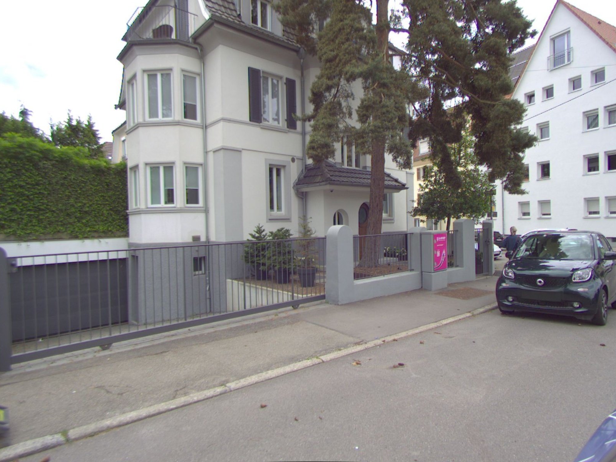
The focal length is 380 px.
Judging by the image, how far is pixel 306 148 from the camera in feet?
30.1

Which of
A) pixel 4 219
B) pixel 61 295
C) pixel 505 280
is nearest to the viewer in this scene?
pixel 505 280

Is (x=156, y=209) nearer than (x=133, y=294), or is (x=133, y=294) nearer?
(x=156, y=209)

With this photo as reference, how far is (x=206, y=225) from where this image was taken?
13.4 metres

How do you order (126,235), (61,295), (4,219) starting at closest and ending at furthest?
1. (4,219)
2. (61,295)
3. (126,235)

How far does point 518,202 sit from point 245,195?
83.5 feet

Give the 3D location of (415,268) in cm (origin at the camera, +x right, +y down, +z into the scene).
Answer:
(270, 92, 956)

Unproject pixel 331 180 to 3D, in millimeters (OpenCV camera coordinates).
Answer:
(802, -1649, 12985)

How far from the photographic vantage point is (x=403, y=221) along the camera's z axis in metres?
18.9

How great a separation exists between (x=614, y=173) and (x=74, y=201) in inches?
1172

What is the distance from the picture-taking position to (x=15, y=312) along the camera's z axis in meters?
12.7

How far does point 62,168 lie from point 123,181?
6.66ft

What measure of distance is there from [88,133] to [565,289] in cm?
2503

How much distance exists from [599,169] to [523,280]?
2443cm

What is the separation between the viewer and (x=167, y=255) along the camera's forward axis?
12.9 metres

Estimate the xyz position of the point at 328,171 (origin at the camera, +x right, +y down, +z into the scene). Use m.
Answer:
(0.73, -2.00, 13.34)

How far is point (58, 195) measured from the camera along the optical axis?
13533mm

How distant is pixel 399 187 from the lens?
15.8m

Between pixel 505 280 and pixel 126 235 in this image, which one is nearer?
pixel 505 280

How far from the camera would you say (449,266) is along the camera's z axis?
10838 mm

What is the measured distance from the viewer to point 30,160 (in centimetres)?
1307

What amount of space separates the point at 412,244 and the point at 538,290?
3.45 meters

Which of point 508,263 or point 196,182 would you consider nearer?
point 508,263
